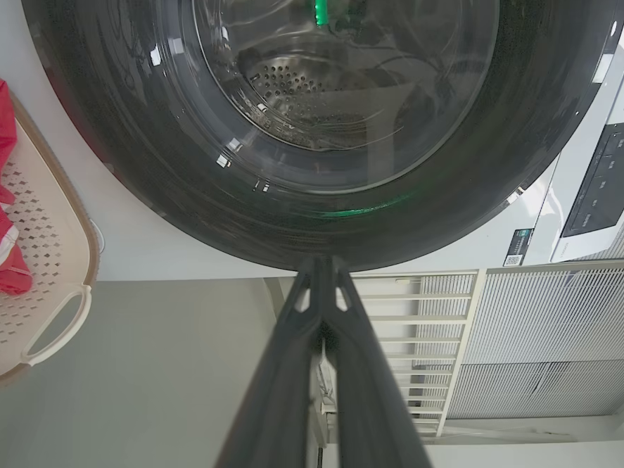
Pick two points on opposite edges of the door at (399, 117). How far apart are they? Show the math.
Real size: about 47.1 cm
Endpoints: (74, 117), (581, 117)
Size in the image = 581 - 74 = 507 px
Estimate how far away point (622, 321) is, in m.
1.89
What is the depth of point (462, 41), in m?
0.31
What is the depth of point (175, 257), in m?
0.45
